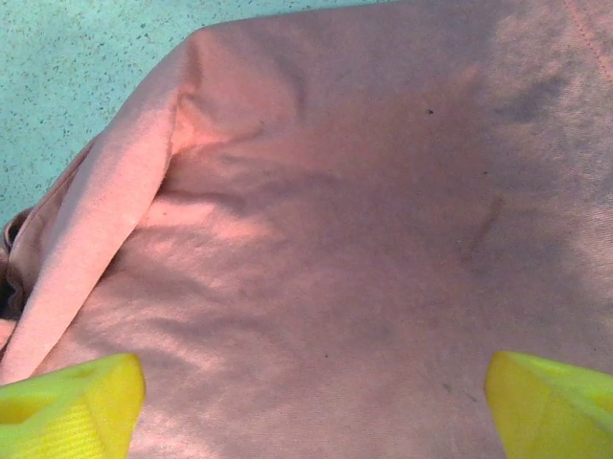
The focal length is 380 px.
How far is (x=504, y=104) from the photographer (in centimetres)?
18.4

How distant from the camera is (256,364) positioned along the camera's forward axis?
20.7 cm

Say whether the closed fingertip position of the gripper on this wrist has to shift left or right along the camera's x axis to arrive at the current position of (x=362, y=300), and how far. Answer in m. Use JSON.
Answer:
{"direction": "right", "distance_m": 0.027}

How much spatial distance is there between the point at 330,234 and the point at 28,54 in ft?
0.974

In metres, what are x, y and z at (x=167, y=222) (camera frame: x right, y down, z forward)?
(-0.089, -0.007, 0.238)

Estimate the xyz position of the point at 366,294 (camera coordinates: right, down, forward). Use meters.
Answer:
(0.030, 0.031, 0.193)

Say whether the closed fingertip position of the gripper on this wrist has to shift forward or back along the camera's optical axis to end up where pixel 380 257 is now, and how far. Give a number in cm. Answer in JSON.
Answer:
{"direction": "forward", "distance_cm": 10.1}

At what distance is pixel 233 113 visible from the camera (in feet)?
0.761

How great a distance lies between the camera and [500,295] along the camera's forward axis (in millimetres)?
174

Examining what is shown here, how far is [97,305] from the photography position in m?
0.247

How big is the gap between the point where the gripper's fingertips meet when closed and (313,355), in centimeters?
10.9

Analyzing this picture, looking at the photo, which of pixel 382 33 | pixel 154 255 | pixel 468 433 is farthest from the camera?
pixel 154 255

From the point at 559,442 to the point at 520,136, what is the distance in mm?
152

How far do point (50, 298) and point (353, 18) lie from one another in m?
0.242

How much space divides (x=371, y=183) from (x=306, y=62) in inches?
3.32

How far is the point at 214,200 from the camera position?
229 mm

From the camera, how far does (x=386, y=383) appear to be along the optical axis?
185 millimetres

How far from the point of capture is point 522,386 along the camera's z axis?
7.9cm

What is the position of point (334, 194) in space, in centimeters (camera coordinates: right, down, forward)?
(1.5, -2.1, 20.5)

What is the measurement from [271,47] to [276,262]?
0.434 feet

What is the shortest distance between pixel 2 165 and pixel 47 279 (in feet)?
0.469

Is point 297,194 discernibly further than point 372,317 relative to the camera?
Yes

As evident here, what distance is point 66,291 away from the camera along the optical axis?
222 mm

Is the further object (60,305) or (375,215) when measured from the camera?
(60,305)

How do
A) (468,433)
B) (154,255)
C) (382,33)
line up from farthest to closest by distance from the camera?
(154,255) → (382,33) → (468,433)

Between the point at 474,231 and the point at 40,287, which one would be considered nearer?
the point at 474,231

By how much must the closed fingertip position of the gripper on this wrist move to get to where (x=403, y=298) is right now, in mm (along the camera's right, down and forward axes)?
(46, -2, 94)
